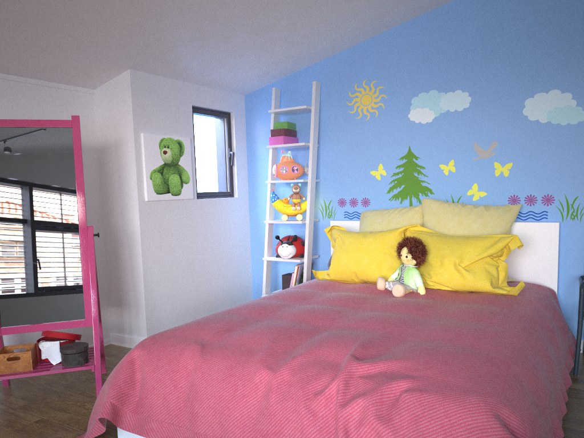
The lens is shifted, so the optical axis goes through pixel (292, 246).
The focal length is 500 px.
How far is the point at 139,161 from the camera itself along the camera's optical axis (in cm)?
330

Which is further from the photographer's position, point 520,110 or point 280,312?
point 520,110

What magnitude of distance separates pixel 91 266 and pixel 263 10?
1.71 m

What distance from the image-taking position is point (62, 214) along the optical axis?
2.70 metres

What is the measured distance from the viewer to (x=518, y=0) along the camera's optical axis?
3.09m

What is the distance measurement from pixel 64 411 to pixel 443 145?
278cm

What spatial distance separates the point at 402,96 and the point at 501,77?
649mm

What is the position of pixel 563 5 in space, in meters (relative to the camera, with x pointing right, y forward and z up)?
(1.59, 2.97, 1.42)

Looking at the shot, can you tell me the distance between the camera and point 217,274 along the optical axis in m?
4.01

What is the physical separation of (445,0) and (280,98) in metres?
1.40

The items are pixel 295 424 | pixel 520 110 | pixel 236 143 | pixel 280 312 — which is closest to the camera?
pixel 295 424

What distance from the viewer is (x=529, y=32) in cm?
308

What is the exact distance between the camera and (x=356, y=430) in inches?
60.1

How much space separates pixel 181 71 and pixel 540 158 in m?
2.40

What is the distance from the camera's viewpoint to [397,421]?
4.84 feet

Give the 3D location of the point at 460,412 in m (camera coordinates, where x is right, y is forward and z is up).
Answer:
(0.48, 1.45, -0.48)

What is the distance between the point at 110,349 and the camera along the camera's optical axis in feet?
11.3

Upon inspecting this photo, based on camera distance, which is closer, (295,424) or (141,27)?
(295,424)

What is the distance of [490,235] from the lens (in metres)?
2.80

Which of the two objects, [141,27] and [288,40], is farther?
[288,40]

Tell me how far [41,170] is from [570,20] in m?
3.11

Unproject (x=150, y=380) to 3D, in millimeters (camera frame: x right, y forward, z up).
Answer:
(-560, 2003, -531)

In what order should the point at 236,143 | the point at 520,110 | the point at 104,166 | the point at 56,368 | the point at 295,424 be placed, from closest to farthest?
1. the point at 295,424
2. the point at 56,368
3. the point at 520,110
4. the point at 104,166
5. the point at 236,143
